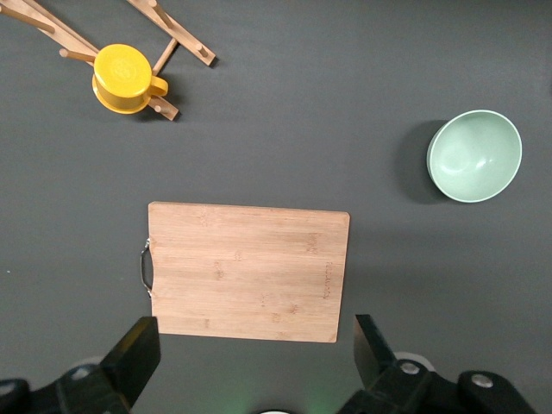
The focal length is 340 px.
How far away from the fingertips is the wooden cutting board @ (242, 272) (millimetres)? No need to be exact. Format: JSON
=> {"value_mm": 411}
